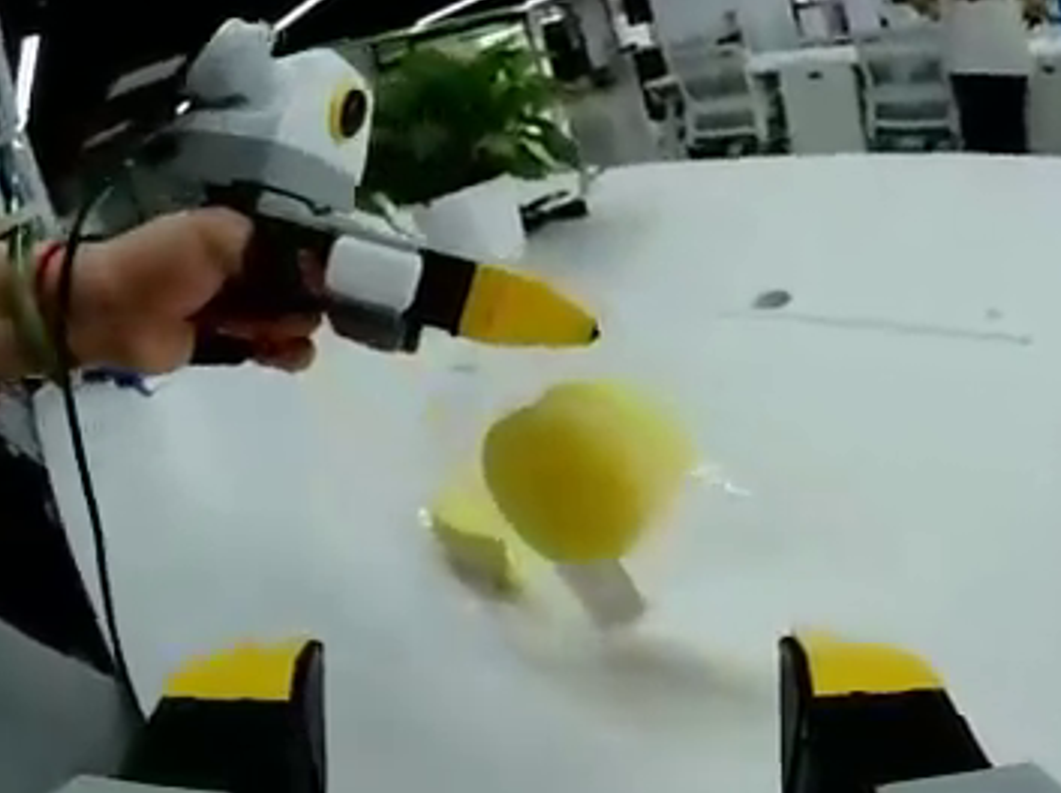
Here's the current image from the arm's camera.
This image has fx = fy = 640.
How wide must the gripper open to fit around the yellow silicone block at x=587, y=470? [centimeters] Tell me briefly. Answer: 8.0 cm wide.
